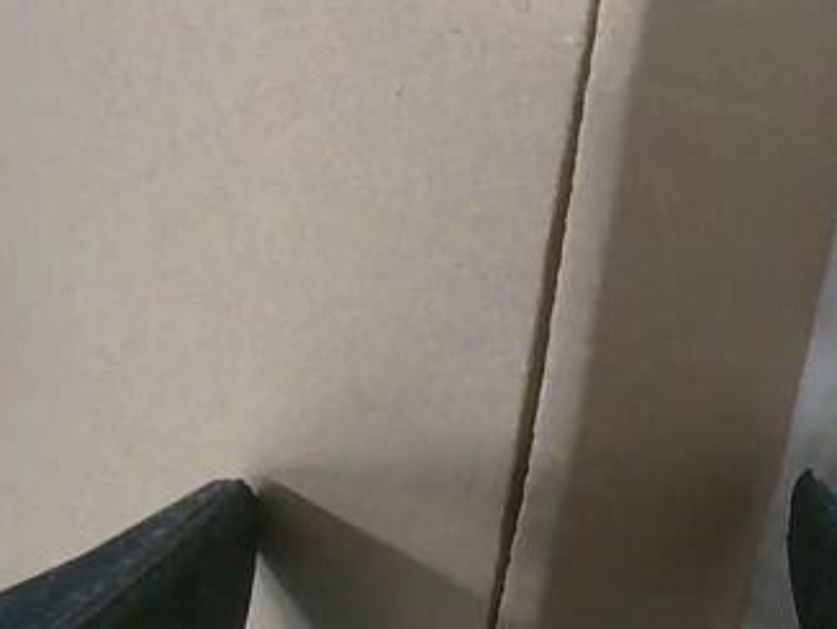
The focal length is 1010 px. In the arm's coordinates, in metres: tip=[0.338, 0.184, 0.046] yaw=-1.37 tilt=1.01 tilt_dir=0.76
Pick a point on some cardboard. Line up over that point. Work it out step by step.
Cardboard: pixel (347, 129)
Where the gripper would land: (521, 499)
Offset right in the picture ≈ -0.004 m
Offset up in the picture ≈ 0.051 m
Picture right, in the arm's axes = (cos(yaw), sin(yaw)) = (cos(-1.37), sin(-1.37)) = (0.199, -0.980)
Picture up, in the arm's axes = (-sin(yaw), cos(yaw)) = (0.980, 0.199)
Move = offset right × picture right + offset up × picture up = -0.004 × (0.199, -0.980) + 0.051 × (0.980, 0.199) = (0.049, 0.014) m
New position = tip + move = (0.338, 0.184) + (0.049, 0.014) = (0.387, 0.198) m
Distance to move = √(0.049² + 0.014²) = 0.051 m
Lined up before moving (within 0.02 m)? 0.051 ≥ 0.02, so no
